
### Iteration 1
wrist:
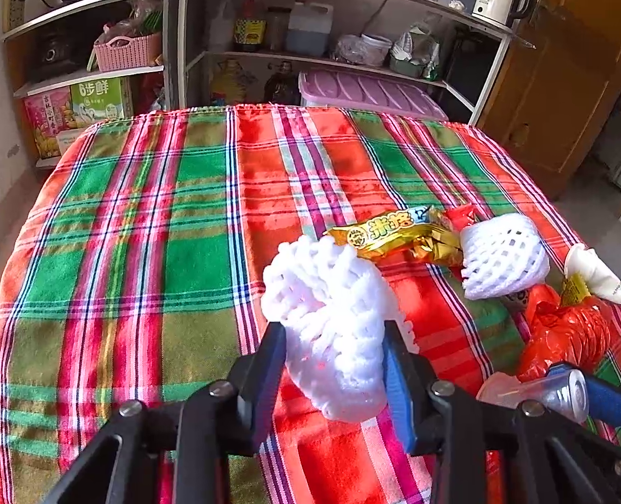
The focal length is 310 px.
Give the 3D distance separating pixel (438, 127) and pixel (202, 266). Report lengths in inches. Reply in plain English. Looks like 13.8 inches.
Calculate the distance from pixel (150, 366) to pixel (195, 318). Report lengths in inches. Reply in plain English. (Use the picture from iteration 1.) Straight line: 1.5 inches.
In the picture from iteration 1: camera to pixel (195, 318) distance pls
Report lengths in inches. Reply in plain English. It's roughly 6.2 inches from the lens.

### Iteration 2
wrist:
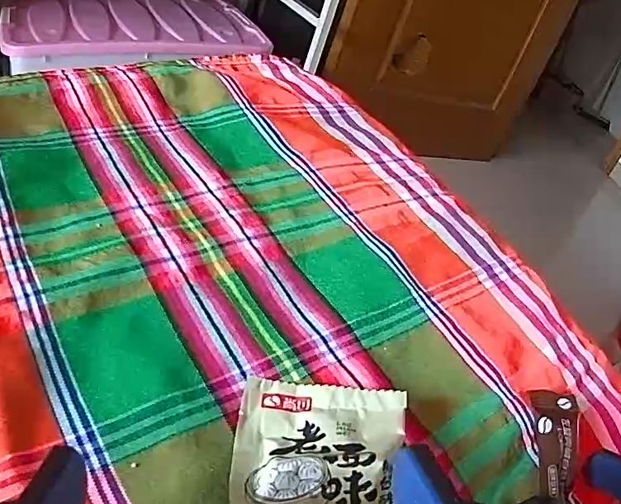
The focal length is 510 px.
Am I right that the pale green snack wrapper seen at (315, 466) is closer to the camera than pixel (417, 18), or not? yes
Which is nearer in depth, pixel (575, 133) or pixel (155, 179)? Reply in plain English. Pixel (155, 179) is closest.
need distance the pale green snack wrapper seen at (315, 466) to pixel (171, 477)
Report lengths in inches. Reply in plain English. Estimated: 1.7 inches.
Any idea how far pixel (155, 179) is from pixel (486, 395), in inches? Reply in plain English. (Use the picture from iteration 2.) Somewhere around 7.2 inches.
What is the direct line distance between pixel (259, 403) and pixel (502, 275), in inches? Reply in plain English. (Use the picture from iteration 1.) It's about 5.8 inches.

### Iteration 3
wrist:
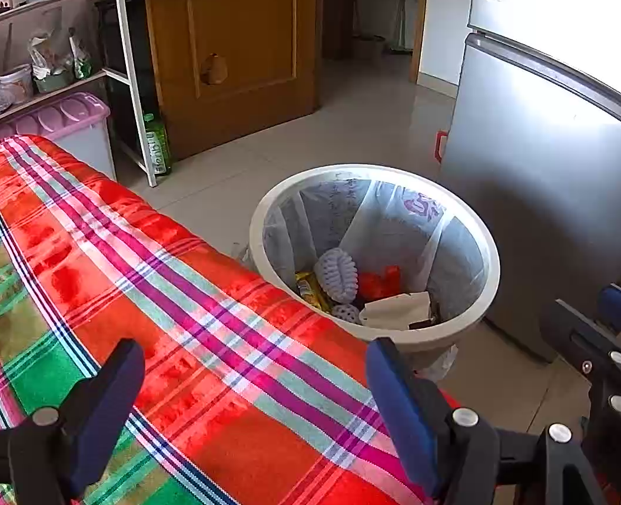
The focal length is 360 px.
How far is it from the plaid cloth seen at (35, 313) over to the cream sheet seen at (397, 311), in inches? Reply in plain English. Around 13.9 inches.
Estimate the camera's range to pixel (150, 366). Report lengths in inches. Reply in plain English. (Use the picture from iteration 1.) Roughly 5.3 inches.
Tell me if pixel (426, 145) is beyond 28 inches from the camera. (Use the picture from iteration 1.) no
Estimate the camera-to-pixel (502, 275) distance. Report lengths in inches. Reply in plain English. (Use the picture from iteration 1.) It's roughly 5.9 inches from the lens.
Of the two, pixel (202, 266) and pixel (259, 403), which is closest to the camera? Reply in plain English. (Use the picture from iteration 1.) Closer: pixel (259, 403)
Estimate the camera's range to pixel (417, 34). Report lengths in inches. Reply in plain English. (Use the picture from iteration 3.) Roughly 83.7 inches from the viewpoint.
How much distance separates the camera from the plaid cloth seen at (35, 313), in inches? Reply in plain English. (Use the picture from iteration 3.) It's 7.1 inches away.
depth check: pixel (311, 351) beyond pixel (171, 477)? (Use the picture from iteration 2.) yes
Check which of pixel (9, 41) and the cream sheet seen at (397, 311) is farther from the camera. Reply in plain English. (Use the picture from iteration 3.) Pixel (9, 41) is more distant.
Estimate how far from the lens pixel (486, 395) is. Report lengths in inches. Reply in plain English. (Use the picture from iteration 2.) Depth: 7.9 inches.
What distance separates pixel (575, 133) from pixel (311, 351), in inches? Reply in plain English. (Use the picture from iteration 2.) roughly 119.2 inches
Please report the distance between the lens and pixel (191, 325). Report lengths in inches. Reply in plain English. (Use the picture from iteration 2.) It's 7.2 inches away.
